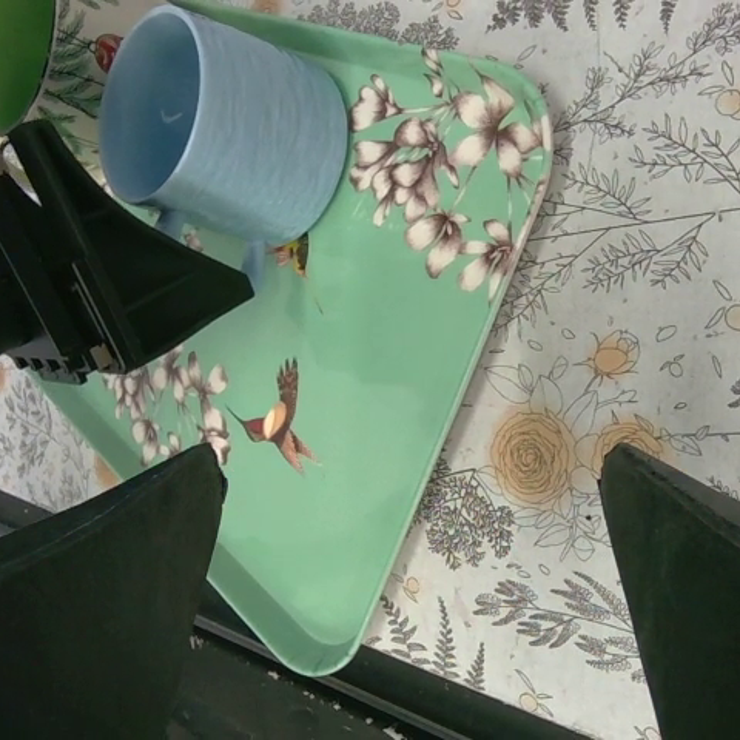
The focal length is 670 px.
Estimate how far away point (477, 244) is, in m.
0.296
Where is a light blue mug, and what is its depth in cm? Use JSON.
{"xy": [222, 116], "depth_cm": 28.8}
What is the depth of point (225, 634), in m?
0.412
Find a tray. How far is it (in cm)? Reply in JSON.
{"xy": [355, 339], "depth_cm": 34.0}
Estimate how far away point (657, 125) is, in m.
0.251
